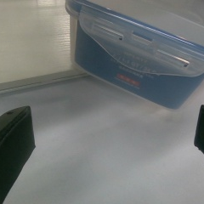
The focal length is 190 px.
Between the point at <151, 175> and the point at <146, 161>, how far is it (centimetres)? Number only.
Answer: 1.1
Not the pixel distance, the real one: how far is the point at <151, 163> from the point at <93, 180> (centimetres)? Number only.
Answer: 4.9
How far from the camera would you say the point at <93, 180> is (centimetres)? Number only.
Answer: 13.4
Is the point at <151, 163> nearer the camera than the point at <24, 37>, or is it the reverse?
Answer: point at <151, 163>
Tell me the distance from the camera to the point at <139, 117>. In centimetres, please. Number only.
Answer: 17.0
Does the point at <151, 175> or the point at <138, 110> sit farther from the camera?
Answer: point at <138, 110>
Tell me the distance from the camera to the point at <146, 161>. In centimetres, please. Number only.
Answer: 14.9
